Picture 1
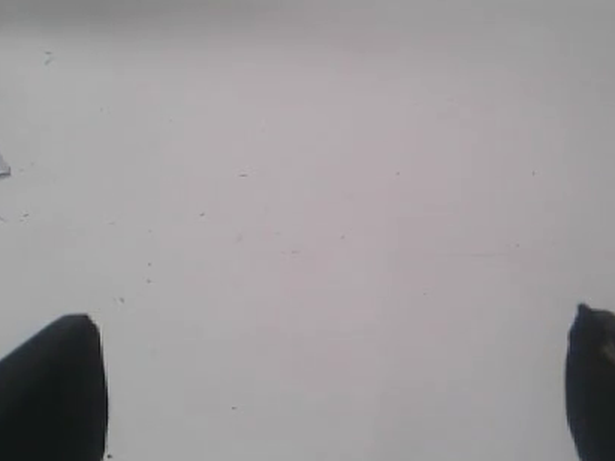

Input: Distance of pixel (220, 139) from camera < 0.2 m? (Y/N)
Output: N
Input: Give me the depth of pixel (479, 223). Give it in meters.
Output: roughly 0.333 m
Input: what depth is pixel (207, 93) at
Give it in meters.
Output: roughly 0.421 m
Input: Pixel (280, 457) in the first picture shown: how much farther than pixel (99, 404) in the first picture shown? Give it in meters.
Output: roughly 0.126 m
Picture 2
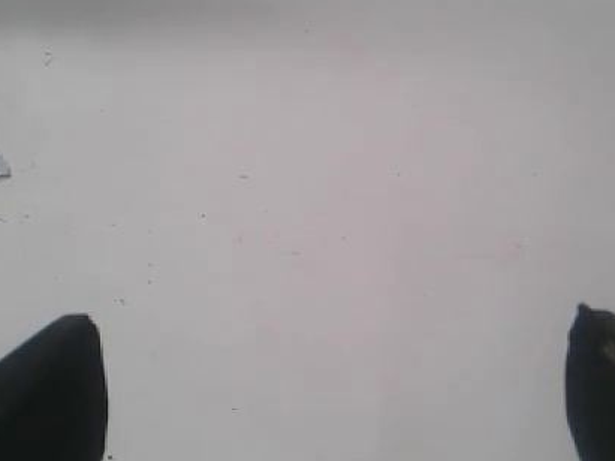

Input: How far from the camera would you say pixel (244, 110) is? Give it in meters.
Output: roughly 0.408 m
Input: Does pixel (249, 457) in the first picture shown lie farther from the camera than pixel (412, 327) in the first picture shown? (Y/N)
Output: N
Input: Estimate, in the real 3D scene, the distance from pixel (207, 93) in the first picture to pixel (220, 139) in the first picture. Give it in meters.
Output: roughly 0.049 m
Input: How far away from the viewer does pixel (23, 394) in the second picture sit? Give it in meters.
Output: roughly 0.094 m
